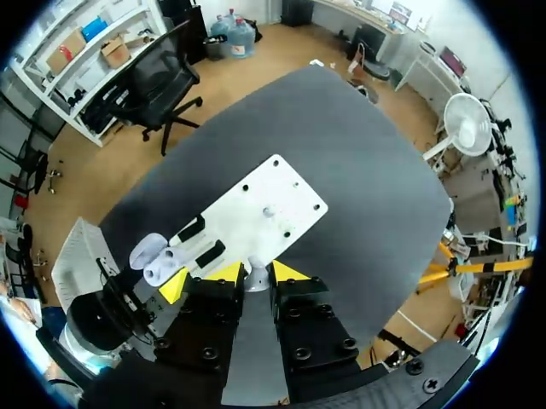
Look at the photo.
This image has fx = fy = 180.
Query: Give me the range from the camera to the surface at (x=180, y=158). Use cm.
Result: 38.6 centimetres.
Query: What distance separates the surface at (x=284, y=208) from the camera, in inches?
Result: 13.7 inches.
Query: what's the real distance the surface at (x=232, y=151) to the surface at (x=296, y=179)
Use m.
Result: 0.152 metres.
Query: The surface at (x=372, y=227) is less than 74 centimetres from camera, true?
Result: Yep.
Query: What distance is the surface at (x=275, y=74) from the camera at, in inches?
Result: 55.3 inches.
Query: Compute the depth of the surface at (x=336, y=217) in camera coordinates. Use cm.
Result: 34.7 centimetres.
